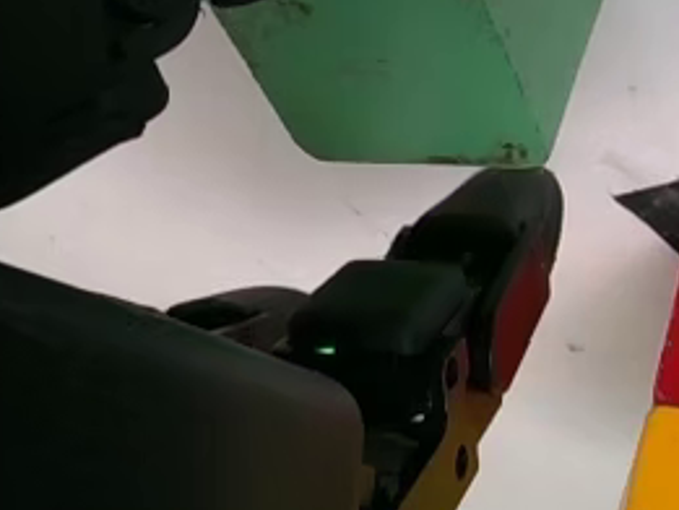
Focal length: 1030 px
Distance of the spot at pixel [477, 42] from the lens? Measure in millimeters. Around 149 millimeters.
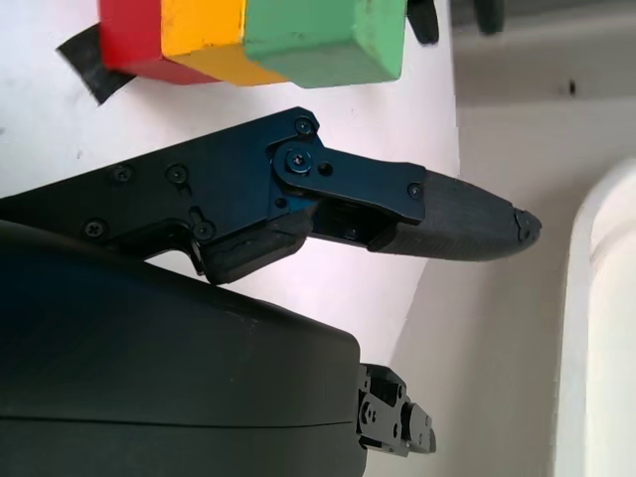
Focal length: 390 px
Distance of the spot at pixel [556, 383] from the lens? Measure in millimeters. Around 617 millimeters.
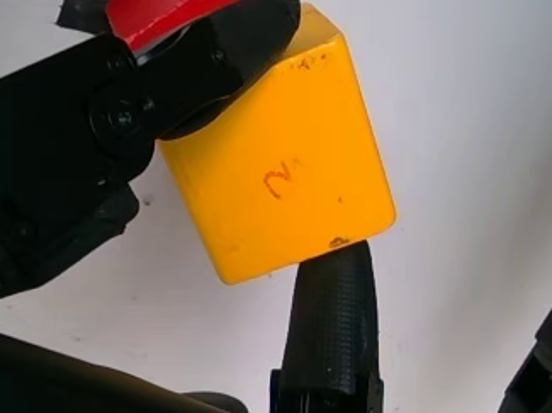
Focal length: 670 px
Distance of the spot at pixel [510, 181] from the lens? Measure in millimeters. Around 336 millimeters.
